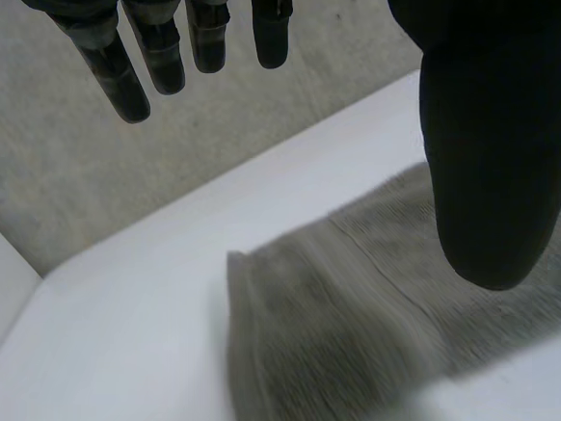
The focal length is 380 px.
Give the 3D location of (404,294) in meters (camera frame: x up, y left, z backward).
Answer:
(-0.055, -0.081, -0.244)

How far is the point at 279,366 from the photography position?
23.6cm

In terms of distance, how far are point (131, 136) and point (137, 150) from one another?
0.025m

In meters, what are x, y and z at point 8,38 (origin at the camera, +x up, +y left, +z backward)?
(0.246, 0.388, -0.542)

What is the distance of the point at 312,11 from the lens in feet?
2.105

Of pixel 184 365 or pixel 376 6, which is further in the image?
pixel 376 6

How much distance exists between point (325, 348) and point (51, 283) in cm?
52.6

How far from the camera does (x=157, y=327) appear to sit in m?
0.338

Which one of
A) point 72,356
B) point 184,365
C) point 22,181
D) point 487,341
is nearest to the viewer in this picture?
point 487,341

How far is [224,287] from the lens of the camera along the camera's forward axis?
1.134 feet

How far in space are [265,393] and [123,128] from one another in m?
0.527

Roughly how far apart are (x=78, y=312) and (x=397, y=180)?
39.3cm

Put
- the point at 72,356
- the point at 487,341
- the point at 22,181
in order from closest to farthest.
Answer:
the point at 487,341
the point at 72,356
the point at 22,181

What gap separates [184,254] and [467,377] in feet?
1.113

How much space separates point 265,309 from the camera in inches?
11.49

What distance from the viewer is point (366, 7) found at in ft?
2.178

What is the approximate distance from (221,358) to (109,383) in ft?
0.347

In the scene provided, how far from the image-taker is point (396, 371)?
0.650 feet

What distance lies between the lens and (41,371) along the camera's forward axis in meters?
0.367

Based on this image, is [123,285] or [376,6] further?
[376,6]

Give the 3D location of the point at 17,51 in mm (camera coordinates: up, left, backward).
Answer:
(230, 380, -549)

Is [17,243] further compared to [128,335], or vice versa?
[17,243]

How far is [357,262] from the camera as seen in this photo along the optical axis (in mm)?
295
